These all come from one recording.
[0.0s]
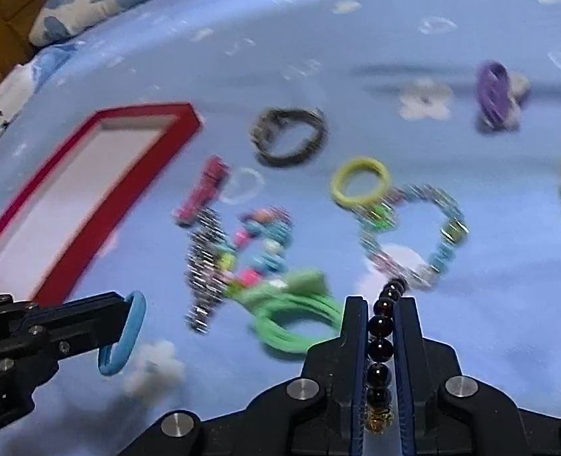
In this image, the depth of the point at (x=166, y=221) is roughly 31 cm.
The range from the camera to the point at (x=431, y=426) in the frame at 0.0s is 7 cm.
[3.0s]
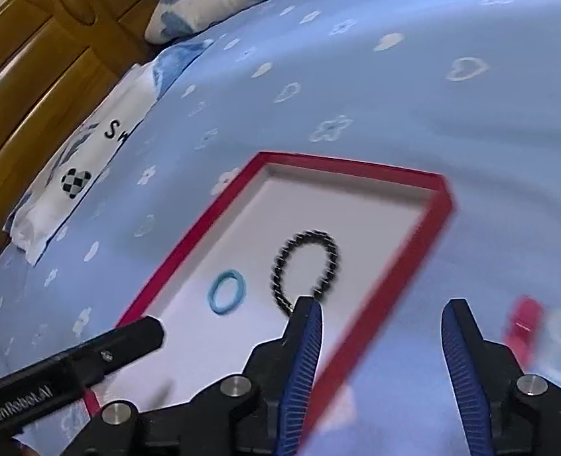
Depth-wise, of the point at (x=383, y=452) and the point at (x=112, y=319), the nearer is the point at (x=383, y=452).
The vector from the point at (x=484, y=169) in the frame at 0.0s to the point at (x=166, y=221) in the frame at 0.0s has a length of 23 cm.
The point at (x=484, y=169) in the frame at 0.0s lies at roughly 22 cm from the camera.
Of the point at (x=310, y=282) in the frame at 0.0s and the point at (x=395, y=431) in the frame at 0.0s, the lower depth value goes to the point at (x=395, y=431) in the frame at 0.0s.
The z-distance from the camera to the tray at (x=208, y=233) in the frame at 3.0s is 38 cm.
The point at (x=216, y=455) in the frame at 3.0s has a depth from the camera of 7 cm.
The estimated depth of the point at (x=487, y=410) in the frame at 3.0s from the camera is 7 cm.
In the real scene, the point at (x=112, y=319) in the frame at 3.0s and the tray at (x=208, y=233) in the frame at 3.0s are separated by 16 cm, point to point.
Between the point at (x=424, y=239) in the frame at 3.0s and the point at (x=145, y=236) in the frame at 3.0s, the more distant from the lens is the point at (x=145, y=236) in the frame at 3.0s.
